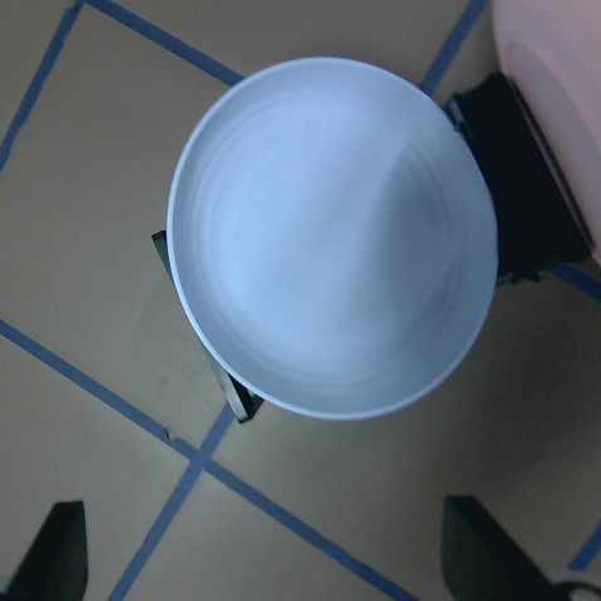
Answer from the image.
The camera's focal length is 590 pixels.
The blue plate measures 19 cm across.
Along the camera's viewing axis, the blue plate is 36 cm out.
